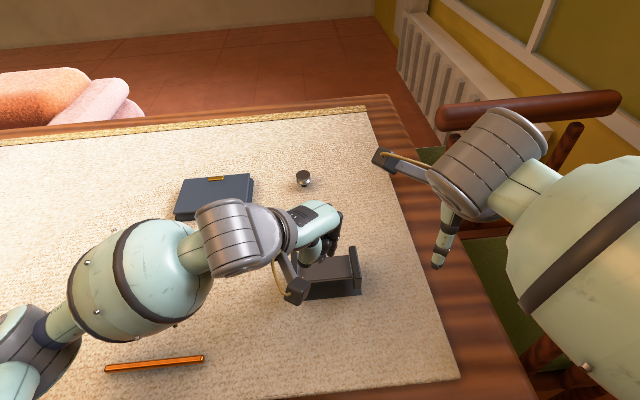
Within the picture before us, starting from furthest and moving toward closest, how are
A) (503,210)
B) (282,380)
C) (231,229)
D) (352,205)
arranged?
(352,205) > (282,380) > (231,229) > (503,210)

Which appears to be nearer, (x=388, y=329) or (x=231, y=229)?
(x=231, y=229)

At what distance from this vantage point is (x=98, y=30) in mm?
4039

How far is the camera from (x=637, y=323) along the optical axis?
13.3 cm

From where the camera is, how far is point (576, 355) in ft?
0.537

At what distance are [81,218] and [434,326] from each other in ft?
2.699

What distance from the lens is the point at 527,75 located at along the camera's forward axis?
142.7 cm

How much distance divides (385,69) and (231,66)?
1.562 meters

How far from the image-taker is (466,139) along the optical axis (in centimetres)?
22.7

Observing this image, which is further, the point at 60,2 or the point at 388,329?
the point at 60,2

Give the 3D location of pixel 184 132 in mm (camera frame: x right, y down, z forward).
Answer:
(-434, -216, 1013)

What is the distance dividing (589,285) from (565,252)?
0.017m

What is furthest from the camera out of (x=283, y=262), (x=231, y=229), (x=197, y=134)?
(x=197, y=134)

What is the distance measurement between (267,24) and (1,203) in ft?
13.274

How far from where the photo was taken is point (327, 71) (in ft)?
9.974

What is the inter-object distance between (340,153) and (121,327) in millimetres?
680

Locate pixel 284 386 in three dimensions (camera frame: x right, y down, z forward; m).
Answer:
(-0.054, 0.285, 0.484)

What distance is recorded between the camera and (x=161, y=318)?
0.308m

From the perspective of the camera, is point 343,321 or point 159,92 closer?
point 343,321

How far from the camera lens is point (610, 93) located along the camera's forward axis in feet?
2.328

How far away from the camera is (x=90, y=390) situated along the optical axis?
1.630 feet

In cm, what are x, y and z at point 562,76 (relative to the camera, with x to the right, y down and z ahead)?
(91.7, -46.7, 119.8)

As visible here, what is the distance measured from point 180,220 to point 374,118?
0.659 m
